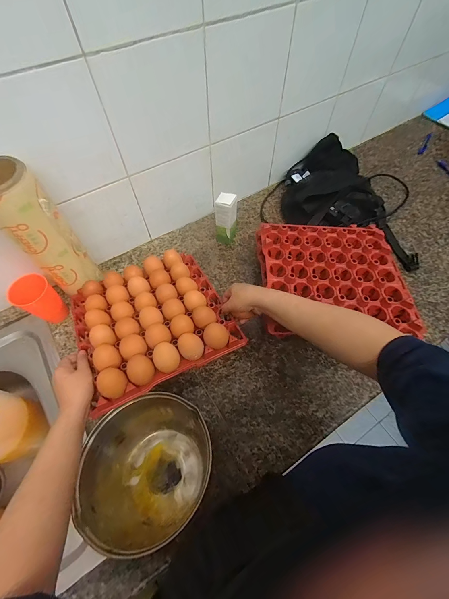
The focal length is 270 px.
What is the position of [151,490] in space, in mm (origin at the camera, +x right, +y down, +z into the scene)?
(-123, 319, 452)

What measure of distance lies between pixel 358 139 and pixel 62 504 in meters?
1.200

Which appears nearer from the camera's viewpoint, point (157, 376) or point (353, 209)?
point (157, 376)

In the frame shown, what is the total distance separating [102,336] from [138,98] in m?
0.495

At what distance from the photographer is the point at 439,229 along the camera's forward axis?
0.758 m

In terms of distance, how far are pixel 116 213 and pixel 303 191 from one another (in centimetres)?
49.8

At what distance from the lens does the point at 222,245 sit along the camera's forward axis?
73.4 centimetres

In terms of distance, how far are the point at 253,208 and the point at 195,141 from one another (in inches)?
10.25

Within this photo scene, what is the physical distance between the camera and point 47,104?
1.369ft

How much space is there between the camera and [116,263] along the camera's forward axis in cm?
70.4

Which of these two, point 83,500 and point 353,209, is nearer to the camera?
point 83,500

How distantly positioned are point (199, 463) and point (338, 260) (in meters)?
0.502

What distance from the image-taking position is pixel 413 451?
0.320 m

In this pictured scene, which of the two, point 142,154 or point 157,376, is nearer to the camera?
point 157,376

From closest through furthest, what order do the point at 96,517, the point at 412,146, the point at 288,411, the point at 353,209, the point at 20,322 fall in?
the point at 96,517 → the point at 288,411 → the point at 20,322 → the point at 353,209 → the point at 412,146

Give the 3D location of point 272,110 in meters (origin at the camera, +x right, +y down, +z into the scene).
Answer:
(0.115, -0.456, 0.646)

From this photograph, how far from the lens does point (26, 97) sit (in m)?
0.400

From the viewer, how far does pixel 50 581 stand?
28.7 centimetres

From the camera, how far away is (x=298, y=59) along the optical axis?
2.315 feet

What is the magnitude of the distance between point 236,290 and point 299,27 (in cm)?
70.8

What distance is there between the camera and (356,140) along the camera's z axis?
93.2cm

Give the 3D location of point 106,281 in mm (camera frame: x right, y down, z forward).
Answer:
(-259, -39, 586)

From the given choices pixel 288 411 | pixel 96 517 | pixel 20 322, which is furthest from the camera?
pixel 20 322
